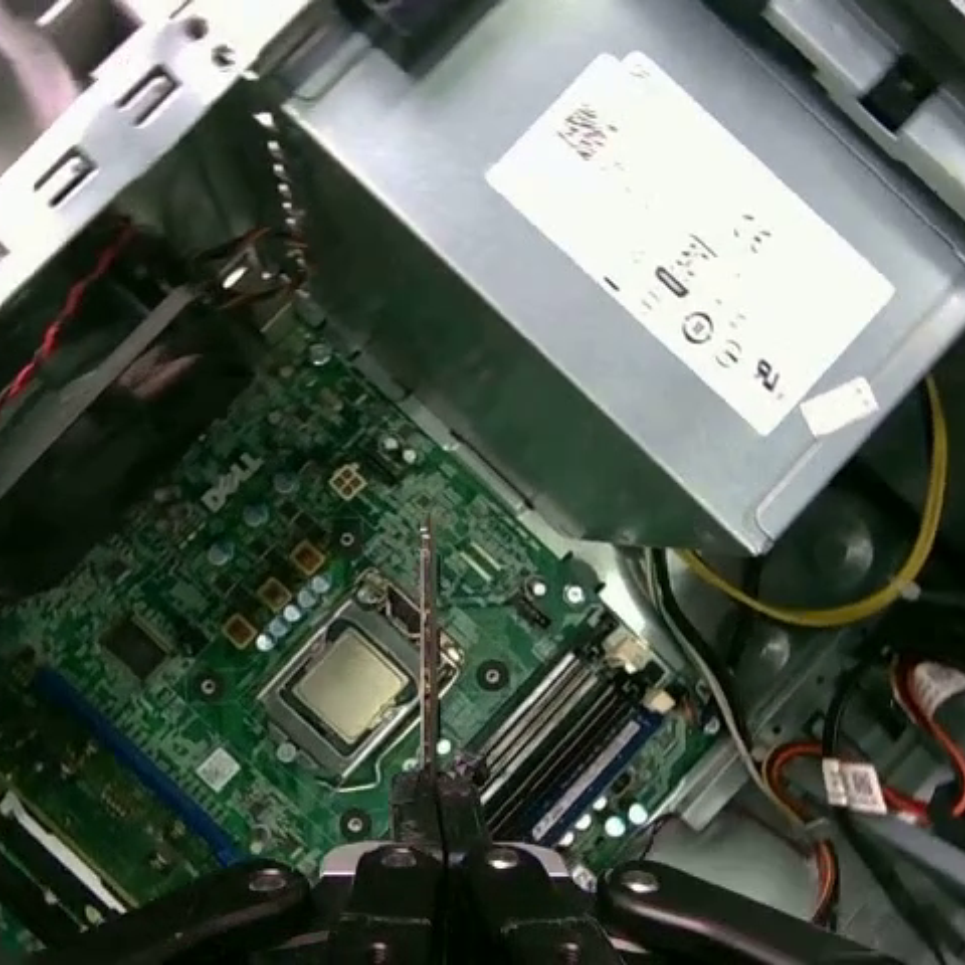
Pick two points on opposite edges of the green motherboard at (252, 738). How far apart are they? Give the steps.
Real size ≈ 18.2 cm
Edge pixels: (101, 874), (509, 509)
Size in the image = √((509 - 101)² + (874 - 509)²) = 547 px
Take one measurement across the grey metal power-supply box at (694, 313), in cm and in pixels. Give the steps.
Real size ≈ 12.0 cm
Edge pixels: (419, 63), (849, 454)
Size in the image = √((849 - 419)² + (454 - 63)²) = 581 px
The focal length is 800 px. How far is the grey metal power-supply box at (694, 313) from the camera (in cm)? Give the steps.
Depth = focal length × real size / size in the image = 800 × 12.0 / 581 = 16.5 cm
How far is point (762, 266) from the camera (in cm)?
16.4
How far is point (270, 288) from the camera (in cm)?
26.3
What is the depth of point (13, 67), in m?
0.31
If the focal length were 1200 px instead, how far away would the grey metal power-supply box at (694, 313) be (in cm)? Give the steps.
Depth = focal length × real size / size in the image = 1200 × 12.0 / 581 = 24.8 cm
